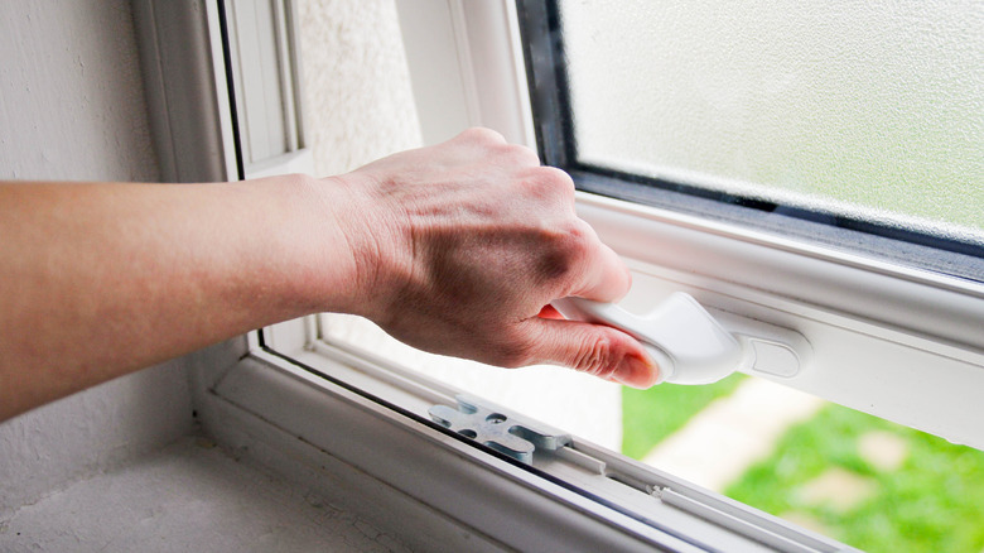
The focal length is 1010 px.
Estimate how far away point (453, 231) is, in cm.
34.8
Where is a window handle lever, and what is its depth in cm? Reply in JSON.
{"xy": [699, 340], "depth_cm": 40.7}
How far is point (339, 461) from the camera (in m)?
0.381
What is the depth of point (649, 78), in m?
0.456
